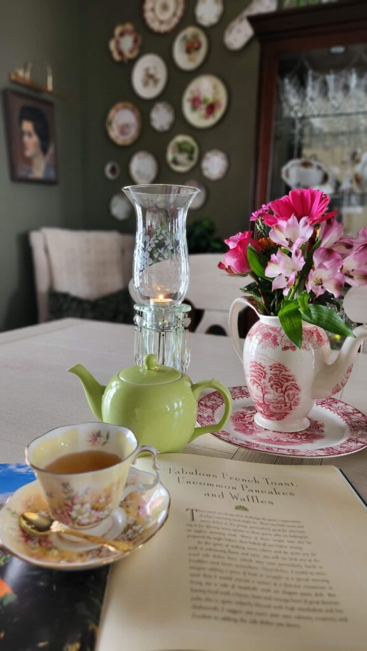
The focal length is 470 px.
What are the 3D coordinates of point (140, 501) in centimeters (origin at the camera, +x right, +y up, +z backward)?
(-4, -17, -44)

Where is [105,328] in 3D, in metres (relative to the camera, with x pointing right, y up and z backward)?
(-0.22, -0.01, -1.32)

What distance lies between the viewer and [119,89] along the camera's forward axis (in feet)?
9.65

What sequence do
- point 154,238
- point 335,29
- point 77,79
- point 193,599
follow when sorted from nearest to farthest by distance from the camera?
1. point 193,599
2. point 154,238
3. point 335,29
4. point 77,79

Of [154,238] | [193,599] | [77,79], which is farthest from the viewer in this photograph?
[77,79]

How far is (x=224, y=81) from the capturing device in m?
2.64

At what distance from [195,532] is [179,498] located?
54 mm

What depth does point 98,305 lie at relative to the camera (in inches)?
98.8

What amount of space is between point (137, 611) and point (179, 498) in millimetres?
143

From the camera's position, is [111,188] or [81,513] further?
[111,188]

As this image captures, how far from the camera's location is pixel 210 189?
9.19 ft

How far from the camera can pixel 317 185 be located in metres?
2.34

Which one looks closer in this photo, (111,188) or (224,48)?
(224,48)

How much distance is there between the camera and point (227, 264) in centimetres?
63

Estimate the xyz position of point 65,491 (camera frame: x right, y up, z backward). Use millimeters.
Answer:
(-98, -137, -385)

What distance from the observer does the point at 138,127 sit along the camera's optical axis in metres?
2.91

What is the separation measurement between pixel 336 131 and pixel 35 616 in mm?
2421

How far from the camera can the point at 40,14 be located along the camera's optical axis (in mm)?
2619

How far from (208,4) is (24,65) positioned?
41.9 inches

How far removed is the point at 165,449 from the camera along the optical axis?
556 millimetres

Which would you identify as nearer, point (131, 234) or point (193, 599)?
point (193, 599)

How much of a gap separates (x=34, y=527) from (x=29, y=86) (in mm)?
2679

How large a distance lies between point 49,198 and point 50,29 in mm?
958
